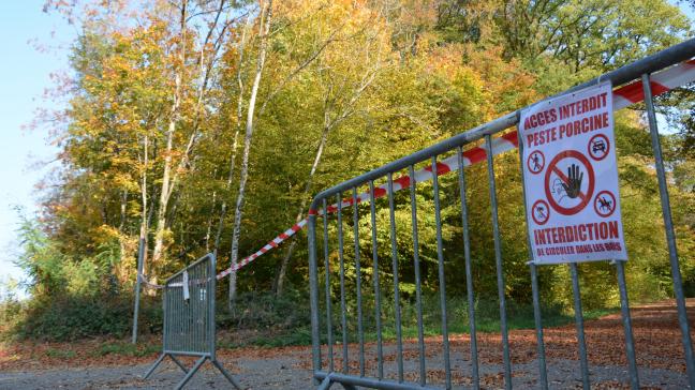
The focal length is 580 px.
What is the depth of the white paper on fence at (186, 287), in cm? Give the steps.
Opposite edges: (184, 271), (186, 300)
Real span ~ 34.2 cm
Span in pixels = sqrt((186 - 184)**2 + (300 - 271)**2) = 29 px
Distance = focal length * real span / span in pixels = 580 * 34.2 / 29 = 684.0 cm
